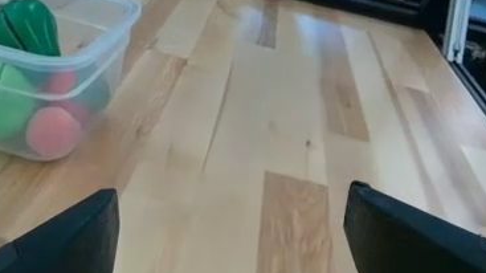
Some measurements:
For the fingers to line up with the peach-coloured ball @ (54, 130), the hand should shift 91mm left.
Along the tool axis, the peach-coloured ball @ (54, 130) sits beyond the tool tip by 144mm.
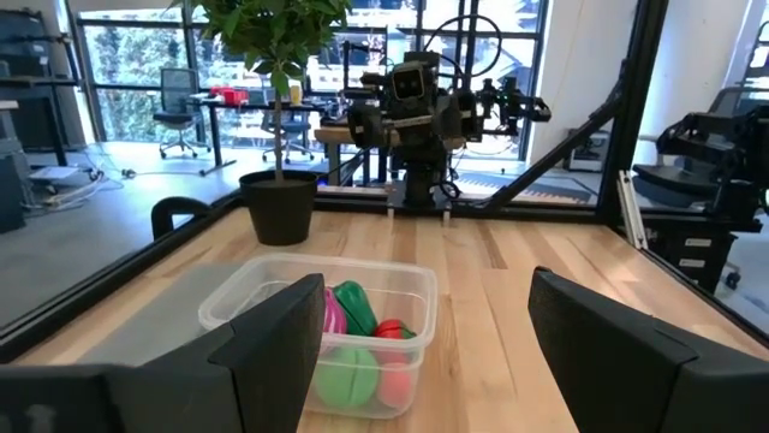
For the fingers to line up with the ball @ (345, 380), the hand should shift 41mm left.
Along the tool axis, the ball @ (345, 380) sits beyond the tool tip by 125mm.
